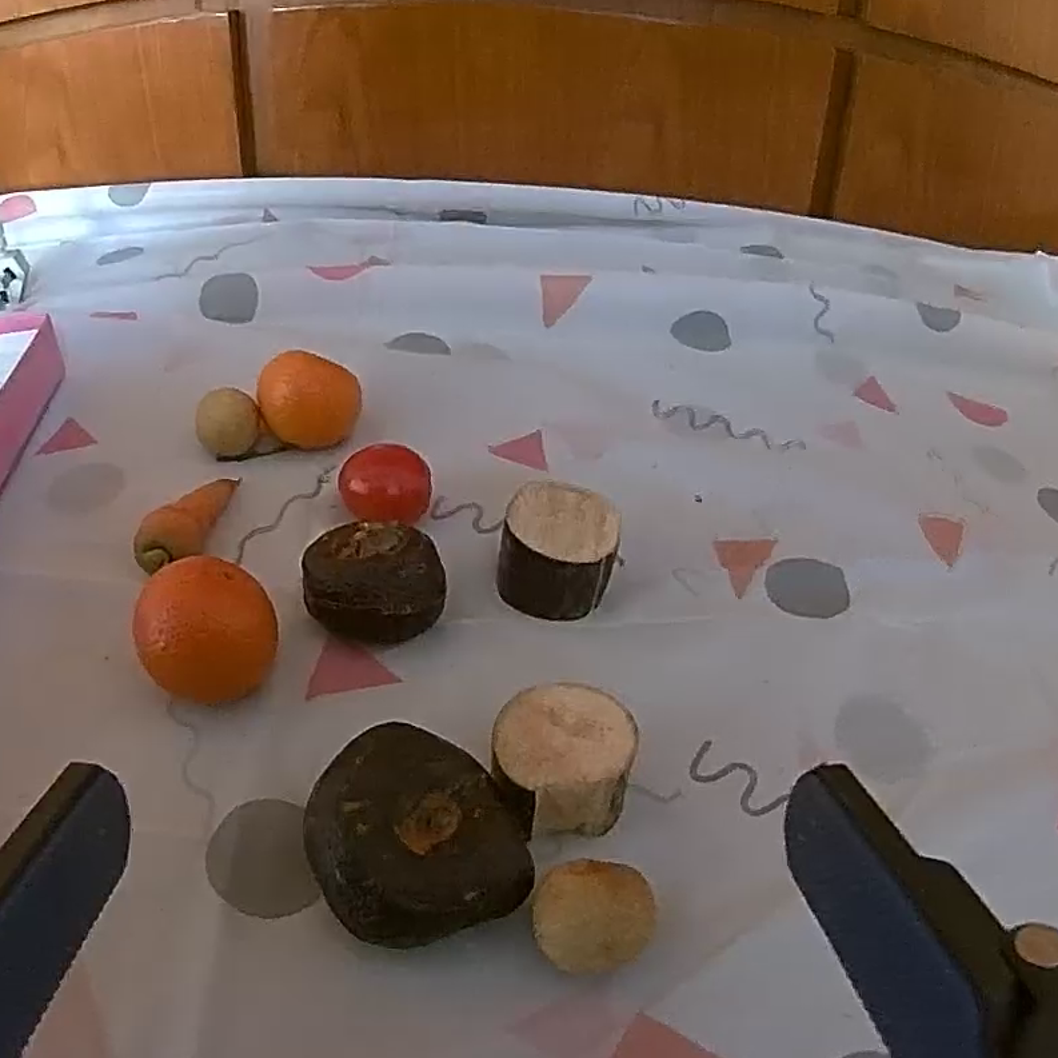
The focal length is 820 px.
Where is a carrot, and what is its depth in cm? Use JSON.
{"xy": [172, 531], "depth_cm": 24.1}
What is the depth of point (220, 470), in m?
0.293
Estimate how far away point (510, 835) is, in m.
0.163
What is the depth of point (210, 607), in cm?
19.7
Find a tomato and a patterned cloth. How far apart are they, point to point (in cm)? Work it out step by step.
Tomato: pixel (387, 483), depth ~ 26.3 cm
Patterned cloth: pixel (950, 531), depth ~ 27.5 cm
Gap in the image plane ~ 21.3 cm
Depth gap = 27.5 - 26.3 = 1.2 cm
Straight-line distance = sqrt(gap in the image plane**2 + depth gap**2) = sqrt(21.3**2 + 1.2**2) = 21.3 cm
